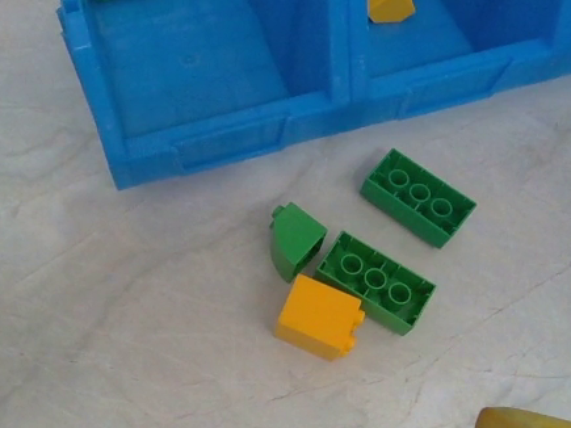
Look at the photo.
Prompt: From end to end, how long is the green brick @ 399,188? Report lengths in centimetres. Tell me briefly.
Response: About 6.3cm.

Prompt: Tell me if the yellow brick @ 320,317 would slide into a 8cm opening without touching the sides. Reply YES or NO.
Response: YES

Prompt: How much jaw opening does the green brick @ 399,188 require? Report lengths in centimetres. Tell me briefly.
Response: About 3.8cm.

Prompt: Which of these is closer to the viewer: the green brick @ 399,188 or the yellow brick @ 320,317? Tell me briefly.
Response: Looks like the yellow brick.

